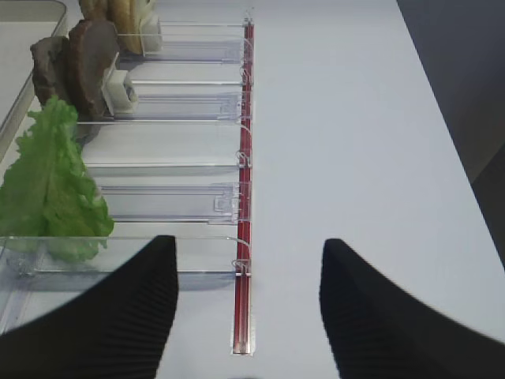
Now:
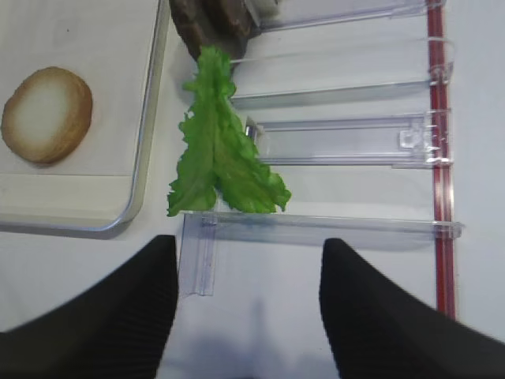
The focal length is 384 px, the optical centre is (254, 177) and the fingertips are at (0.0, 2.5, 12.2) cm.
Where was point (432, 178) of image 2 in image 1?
[236, 231]
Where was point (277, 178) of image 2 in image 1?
[101, 200]
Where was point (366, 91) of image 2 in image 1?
[193, 168]
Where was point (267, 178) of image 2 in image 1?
[92, 198]
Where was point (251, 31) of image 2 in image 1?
[104, 115]
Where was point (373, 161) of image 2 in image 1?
[192, 219]
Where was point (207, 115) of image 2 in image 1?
[46, 146]
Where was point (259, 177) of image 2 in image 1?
[85, 199]
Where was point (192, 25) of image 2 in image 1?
[49, 88]
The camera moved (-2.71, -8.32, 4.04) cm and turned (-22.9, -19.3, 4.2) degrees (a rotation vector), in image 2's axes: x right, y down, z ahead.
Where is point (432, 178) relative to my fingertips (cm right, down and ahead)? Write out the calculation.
Match in image 1: (236, 231)
Lens distortion: small
Corrected for the turn = (236, 231) rotated by (22.9, 19.3, -4.2) degrees = (370, 68)
Parallax in y = 68 - 178 = -110 px
Pixels from centre = 68 - 177 = -109 px
Depth = (focal length * move down - pixels from centre * move ahead) / parallax = (384 * (-8.32) - (-109) * 4.04) / (-110) = (-3194.88 - (-440.36)) / (-110) = -2754.52 / (-110) = 25.0 cm
Right of the camera: about 11.4 cm
Down from the camera: about 0.0 cm
Offset = (right, down, depth) - fingertips = (11.4, 0.0, 25.0) - (0.0, 2.5, 12.2) = (11.4, -2.5, 12.8) cm
Between the fingers? no
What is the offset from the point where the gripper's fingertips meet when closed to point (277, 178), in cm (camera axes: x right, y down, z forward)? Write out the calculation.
Match in image 1: (101, 200)
Lens distortion: small
Corrected for the turn = (101, 200) rotated by (22.9, 19.3, -4.2) degrees = (231, 51)
Parallax in y = 51 - 178 = -127 px
Pixels from centre = 51 - 177 = -126 px
Depth = (focal length * move down - pixels from centre * move ahead) / parallax = (384 * (-8.32) - (-126) * 4.04) / (-127) = (-3194.88 - (-509.04)) / (-127) = -2685.84 / (-127) = 21.1 cm
Right of the camera = (x - centre x) * depth / focal length = (277 - 254) * 21.1 / 384 = 1.3 cm
Down from the camera = (y - centre y) * depth / focal length = (178 - 177) * 21.1 / 384 = 0.1 cm
Offset = (right, down, depth) - fingertips = (1.3, 0.1, 21.1) - (0.0, 2.5, 12.2) = (1.3, -2.4, 8.9) cm
Between the fingers? no
